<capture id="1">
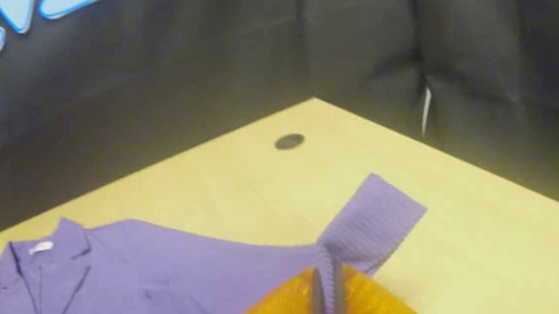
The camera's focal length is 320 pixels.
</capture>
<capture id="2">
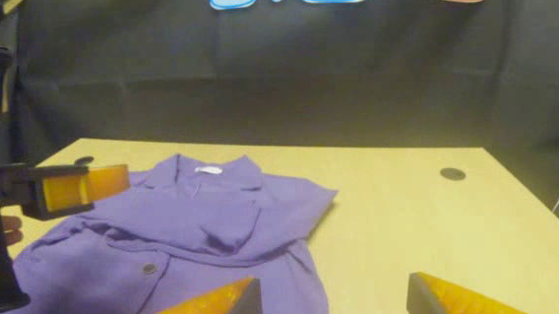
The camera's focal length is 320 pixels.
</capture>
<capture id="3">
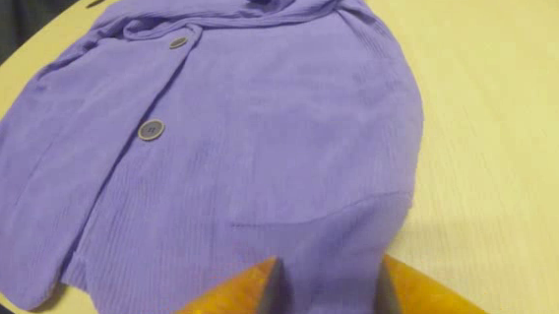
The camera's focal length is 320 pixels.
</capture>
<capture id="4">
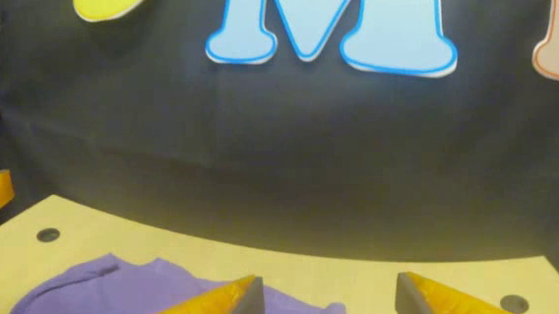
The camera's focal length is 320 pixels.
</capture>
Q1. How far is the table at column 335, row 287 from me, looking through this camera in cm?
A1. 42.8 centimetres

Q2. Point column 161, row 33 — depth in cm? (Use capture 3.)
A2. 30.1 centimetres

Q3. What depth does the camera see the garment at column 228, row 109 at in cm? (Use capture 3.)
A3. 21.2 centimetres

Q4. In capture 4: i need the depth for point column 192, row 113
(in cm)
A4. 47.0 centimetres

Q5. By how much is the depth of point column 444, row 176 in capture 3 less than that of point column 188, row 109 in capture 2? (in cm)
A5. 59.0 centimetres

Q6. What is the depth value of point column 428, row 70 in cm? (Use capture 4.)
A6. 34.5 centimetres

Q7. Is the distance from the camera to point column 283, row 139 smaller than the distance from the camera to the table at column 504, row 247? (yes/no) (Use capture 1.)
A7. No

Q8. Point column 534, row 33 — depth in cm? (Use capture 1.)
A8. 35.6 centimetres

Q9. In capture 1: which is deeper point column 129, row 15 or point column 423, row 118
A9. Point column 423, row 118

